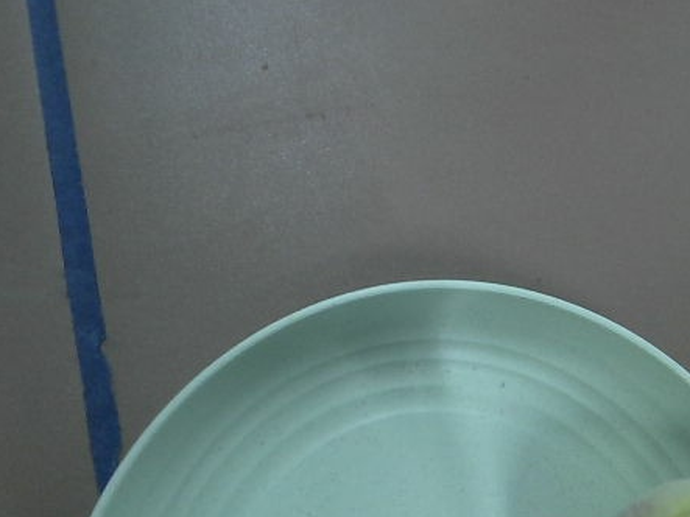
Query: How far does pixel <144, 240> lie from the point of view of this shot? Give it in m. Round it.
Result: 0.25 m
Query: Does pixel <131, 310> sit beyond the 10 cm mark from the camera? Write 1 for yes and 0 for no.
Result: 1
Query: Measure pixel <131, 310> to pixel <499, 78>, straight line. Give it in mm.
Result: 162 mm
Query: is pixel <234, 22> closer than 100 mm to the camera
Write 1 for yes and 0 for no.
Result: 0
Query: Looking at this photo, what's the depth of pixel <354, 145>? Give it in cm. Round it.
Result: 27 cm
